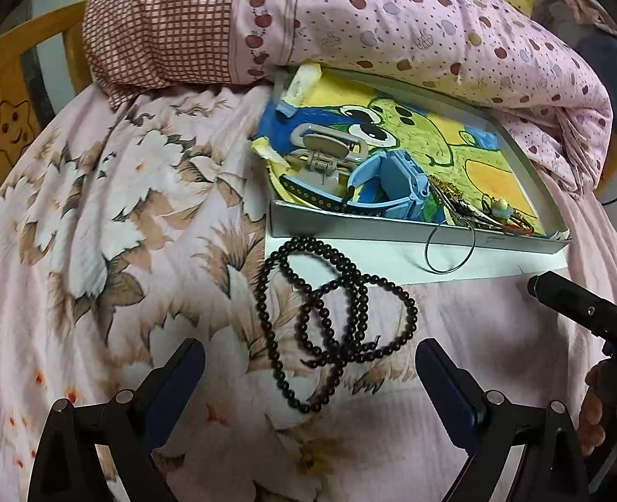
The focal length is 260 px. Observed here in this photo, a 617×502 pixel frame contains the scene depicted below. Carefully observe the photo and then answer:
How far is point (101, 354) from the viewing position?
0.100 m

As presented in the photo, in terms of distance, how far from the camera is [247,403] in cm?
11.7

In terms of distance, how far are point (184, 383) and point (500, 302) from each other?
227mm

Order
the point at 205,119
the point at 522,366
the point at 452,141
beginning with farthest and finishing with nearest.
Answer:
the point at 452,141 → the point at 205,119 → the point at 522,366

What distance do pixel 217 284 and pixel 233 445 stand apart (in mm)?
91

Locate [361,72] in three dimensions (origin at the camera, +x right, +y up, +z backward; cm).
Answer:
(6.8, 23.3, -27.8)

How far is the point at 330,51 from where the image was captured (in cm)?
23.0

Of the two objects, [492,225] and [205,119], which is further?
[205,119]

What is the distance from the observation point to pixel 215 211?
0.530 ft

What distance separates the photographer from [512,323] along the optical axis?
163 millimetres

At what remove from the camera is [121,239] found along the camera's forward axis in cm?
15.1

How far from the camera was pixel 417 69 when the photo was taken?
0.234 metres

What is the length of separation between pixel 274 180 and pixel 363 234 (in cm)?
6.9

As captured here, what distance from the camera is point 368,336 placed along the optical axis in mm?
146

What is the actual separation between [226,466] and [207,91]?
381mm

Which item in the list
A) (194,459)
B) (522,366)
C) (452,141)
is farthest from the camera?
(452,141)

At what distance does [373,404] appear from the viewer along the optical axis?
12.3 cm

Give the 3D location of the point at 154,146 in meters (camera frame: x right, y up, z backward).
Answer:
(-0.151, 0.105, -0.211)

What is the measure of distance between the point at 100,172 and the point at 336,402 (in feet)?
0.815

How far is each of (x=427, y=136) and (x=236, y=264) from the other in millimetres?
275

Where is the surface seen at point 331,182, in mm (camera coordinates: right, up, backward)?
(18, 52, -195)

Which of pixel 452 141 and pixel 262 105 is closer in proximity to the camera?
pixel 262 105

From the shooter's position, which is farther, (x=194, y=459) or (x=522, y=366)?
(x=522, y=366)
